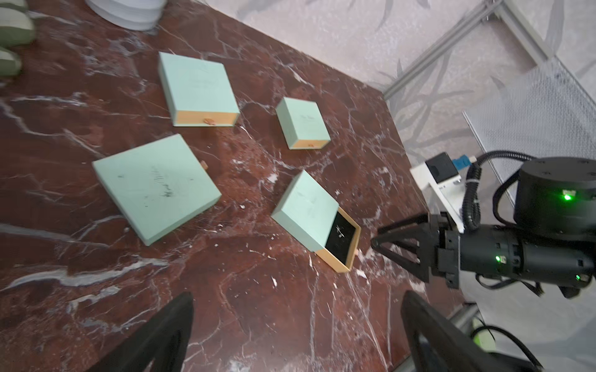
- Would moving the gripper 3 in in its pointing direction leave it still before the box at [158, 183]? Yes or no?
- yes
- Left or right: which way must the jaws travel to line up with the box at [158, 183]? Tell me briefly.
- Left for the box at [158, 183].
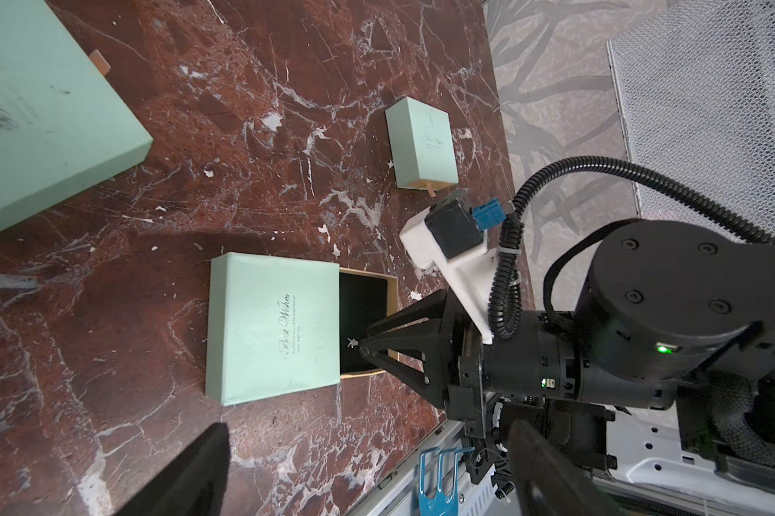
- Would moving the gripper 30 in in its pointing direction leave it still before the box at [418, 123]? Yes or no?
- no
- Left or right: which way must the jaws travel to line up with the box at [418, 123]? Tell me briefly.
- Right for the box at [418, 123].
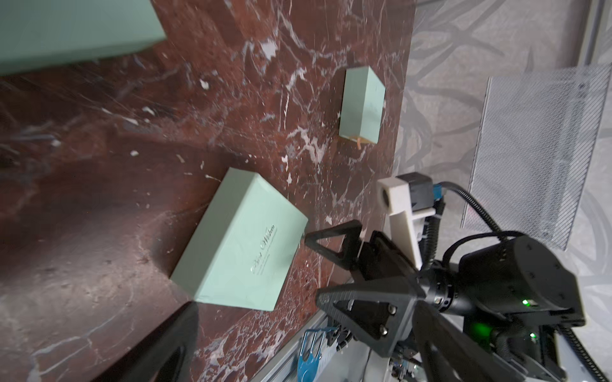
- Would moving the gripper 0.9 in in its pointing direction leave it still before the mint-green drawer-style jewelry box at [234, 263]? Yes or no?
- yes
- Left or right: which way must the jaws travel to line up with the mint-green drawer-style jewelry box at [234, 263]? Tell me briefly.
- Left for the mint-green drawer-style jewelry box at [234, 263].
